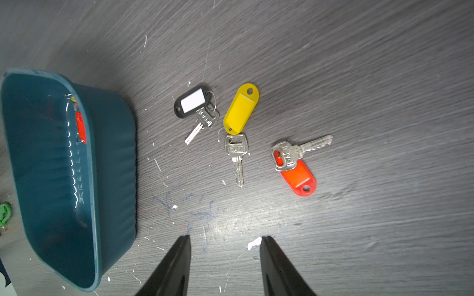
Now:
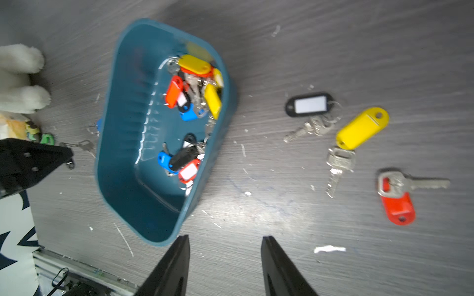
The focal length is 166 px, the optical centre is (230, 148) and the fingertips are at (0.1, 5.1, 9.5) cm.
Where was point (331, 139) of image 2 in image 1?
[221, 128]
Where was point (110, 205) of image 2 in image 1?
[46, 262]
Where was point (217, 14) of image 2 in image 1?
[97, 43]
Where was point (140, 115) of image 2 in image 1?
[62, 160]
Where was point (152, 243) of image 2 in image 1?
[85, 290]
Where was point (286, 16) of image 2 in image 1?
[149, 24]
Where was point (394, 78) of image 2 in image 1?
[250, 51]
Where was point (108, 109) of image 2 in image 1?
[14, 168]
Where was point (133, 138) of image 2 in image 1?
[64, 183]
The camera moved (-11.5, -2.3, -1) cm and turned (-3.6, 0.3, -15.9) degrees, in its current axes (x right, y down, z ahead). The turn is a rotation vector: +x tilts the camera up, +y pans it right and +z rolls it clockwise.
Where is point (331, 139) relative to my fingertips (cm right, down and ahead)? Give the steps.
Same point in image 1: (221, 128)
Lens distortion: small
Corrected for the turn = (221, 128) rotated by (3.6, -0.3, 15.9) degrees = (227, 116)
Disparity in x = 227 - 331 = -104 px
Pixels from centre = 227 - 230 = -3 px
Depth = (focal length * move right - pixels from centre * move ahead) / disparity = (166 * (-11.5) - (-3) * (-1)) / (-104) = (-1909 - 3) / (-104) = -1912 / (-104) = 18.4 cm
Right of the camera = (x - centre x) * depth / focal length = (331 - 230) * 18.4 / 166 = 11.2 cm
Down from the camera = (y - centre y) * depth / focal length = (139 - 148) * 18.4 / 166 = -1.0 cm
From the fingertips = (right, down, depth) - fingertips = (11.2, -1.0, 18.4) - (0.1, 5.1, 9.5) = (11.1, -6.1, 8.9) cm
If I closed now, would that point be between the fingertips? no
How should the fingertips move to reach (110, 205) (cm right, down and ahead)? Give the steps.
Same point in image 1: (46, 262)
Lens distortion: small
Corrected for the turn = (46, 262) rotated by (3.6, -0.3, 15.9) degrees = (27, 195)
Disparity in x = 27 - 110 = -83 px
Pixels from centre = 27 - 230 = -203 px
Depth = (focal length * move right - pixels from centre * move ahead) / disparity = (166 * (-11.5) - (-203) * (-1)) / (-83) = (-1909 - 203) / (-83) = -2112 / (-83) = 25.4 cm
Right of the camera ~ -18.3 cm
Down from the camera ~ 8.1 cm
From the fingertips = (right, down, depth) - fingertips = (-18.3, 8.1, 25.4) - (0.1, 5.1, 9.5) = (-18.4, 3.0, 15.9) cm
If I closed now, would that point be between the fingertips? no
